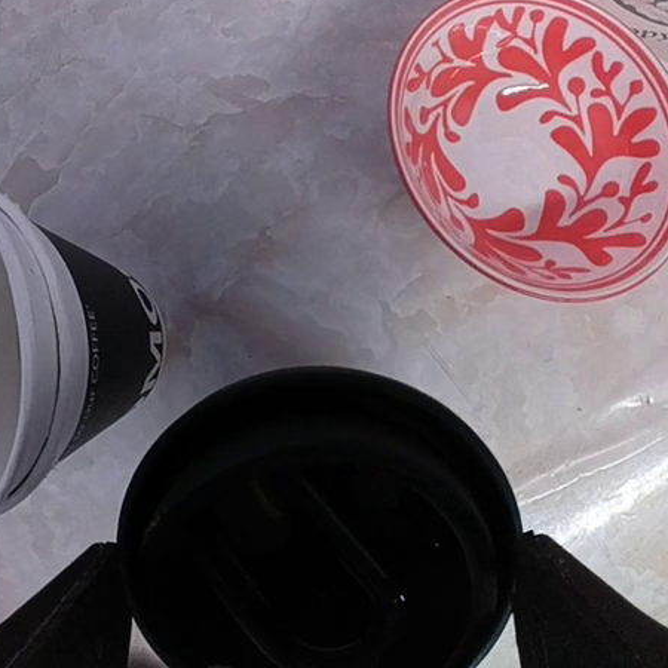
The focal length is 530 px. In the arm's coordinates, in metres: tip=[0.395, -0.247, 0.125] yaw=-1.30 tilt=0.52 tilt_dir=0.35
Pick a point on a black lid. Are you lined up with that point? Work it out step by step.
Black lid: at (319, 518)
Going straight down, the gripper lands at: (319, 572)
Gap right in the picture ≈ 0.000 m
Gap up in the picture ≈ 0.012 m
Picture right, in the arm's axes = (cos(yaw), sin(yaw)) = (cos(-1.30), sin(-1.30)) = (0.267, -0.964)
Picture up, in the arm's axes = (-sin(yaw), cos(yaw)) = (0.964, 0.267)
Move = gap right * picture right + gap up * picture up = 0.000 * (0.267, -0.964) + 0.012 * (0.964, 0.267) = (0.012, 0.003) m
Target = tip + move = (0.395, -0.247) + (0.012, 0.003) = (0.407, -0.244) m
Length of the move = sqrt(0.012^2 + 0.003^2) = 0.012 m
Lined up (within 0.02 m)? 0.012 < 0.02, so yes
